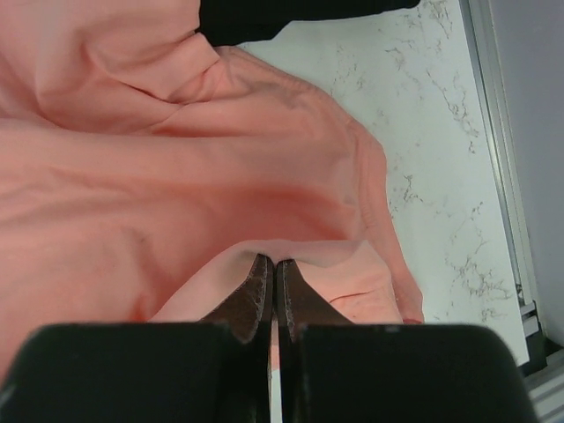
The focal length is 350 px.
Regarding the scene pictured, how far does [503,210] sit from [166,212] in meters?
0.325

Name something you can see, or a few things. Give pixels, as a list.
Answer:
- pink cloth [300,251]

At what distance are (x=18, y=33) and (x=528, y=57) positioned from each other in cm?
40.6

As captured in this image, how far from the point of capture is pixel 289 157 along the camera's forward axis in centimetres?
28.3

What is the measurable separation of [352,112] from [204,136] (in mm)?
125

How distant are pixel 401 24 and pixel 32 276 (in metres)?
0.356

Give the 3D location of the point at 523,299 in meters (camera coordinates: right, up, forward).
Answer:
(0.274, -0.098, 0.383)

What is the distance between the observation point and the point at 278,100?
0.275m

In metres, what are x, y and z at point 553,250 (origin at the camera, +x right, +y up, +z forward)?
(0.286, -0.040, 0.356)

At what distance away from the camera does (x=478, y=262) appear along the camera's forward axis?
345 millimetres

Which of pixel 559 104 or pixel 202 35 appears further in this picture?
pixel 559 104

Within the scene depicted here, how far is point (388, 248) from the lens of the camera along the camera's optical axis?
317mm

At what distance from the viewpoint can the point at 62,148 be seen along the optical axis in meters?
0.246

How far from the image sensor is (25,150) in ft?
0.792

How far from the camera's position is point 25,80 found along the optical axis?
0.773 feet

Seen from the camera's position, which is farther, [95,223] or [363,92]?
[363,92]

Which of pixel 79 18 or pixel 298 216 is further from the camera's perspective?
pixel 298 216

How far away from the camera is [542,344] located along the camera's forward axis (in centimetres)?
39.8
